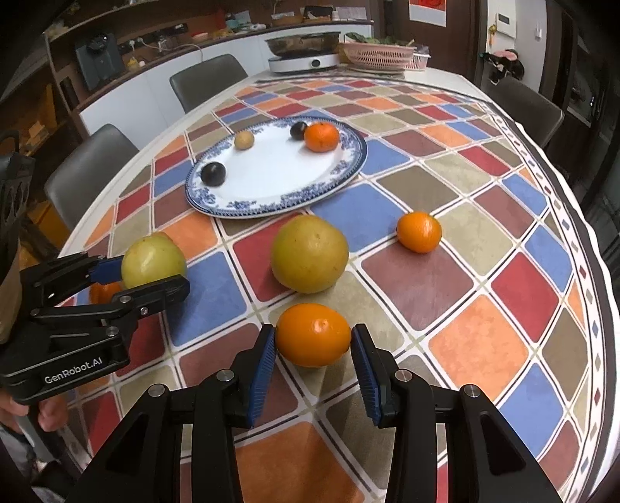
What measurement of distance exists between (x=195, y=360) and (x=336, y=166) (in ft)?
0.713

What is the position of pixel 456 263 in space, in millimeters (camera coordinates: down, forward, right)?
(-3, 165, 113)

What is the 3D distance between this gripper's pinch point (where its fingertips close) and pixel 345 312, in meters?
0.033

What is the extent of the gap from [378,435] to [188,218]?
25.8 centimetres

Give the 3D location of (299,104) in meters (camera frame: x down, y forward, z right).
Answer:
(-0.316, 0.386, -0.027)

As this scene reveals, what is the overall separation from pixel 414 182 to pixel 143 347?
0.297 metres

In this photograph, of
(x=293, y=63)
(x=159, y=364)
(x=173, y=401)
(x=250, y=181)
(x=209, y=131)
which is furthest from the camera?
(x=293, y=63)

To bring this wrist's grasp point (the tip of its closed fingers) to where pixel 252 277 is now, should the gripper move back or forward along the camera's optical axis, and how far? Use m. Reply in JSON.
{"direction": "forward", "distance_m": 0.049}

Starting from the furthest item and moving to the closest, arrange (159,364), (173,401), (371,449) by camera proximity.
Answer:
(159,364) > (371,449) > (173,401)

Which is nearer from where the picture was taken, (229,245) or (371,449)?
(371,449)

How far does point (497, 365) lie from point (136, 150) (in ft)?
3.480

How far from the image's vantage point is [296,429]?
4.60 inches

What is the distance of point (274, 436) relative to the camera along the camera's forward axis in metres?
0.115

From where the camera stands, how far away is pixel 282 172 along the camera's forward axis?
24.6 cm

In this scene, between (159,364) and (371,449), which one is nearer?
(371,449)

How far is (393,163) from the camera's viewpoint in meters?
0.243

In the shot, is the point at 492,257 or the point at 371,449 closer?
the point at 371,449

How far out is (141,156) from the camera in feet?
1.243

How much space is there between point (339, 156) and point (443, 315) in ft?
0.637

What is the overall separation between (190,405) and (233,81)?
111.2 centimetres

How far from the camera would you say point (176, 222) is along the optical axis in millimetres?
229

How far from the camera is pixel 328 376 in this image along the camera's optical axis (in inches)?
5.26

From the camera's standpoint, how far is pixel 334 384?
0.131m

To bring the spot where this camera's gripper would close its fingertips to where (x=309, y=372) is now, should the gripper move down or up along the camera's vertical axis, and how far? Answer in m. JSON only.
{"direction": "down", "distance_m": 0.028}

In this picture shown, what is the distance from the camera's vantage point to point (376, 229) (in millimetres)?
191

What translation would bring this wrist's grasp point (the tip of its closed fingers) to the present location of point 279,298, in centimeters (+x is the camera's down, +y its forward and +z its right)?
(-1.4, 3.7, -2.5)

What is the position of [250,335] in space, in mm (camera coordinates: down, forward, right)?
(46, 153, -43)
